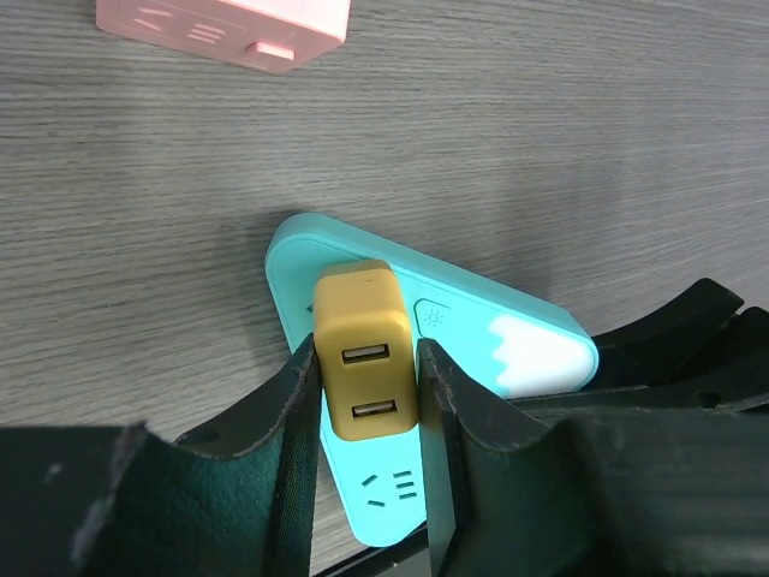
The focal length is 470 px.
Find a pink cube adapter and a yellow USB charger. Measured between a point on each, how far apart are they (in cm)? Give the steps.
Pink cube adapter: pixel (273, 36), depth: about 13.0 cm
Yellow USB charger: pixel (364, 348), depth: about 12.6 cm
Difference across the image: about 8.9 cm
Depth difference = 13.0 - 12.6 = 0.4 cm
Total distance = sqrt(difference across the image^2 + depth difference^2) = sqrt(8.9^2 + 0.4^2) = 8.9 cm
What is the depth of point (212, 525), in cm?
5.5
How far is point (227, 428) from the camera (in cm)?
7.9
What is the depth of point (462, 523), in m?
0.076
